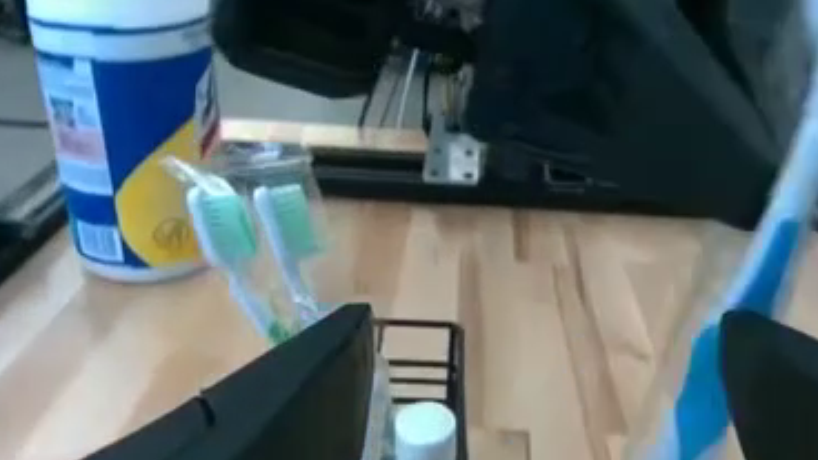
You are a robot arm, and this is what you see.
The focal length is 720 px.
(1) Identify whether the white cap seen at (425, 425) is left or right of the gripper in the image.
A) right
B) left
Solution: B) left
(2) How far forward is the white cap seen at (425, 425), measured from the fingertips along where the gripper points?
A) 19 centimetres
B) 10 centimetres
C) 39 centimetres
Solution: A) 19 centimetres
